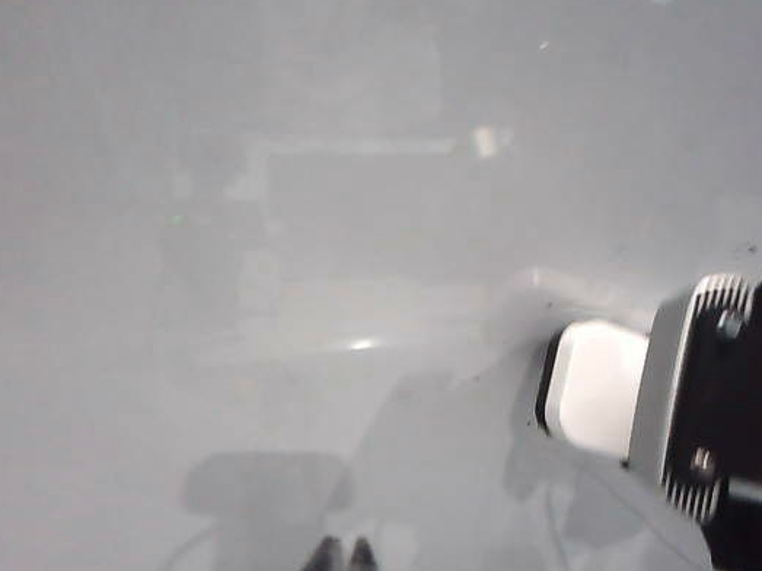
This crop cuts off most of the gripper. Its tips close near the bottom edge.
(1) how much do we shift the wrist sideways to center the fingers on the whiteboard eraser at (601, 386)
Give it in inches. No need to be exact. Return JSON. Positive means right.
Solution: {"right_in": 5}
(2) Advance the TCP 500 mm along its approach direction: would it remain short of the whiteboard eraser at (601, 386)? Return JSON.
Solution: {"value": false}
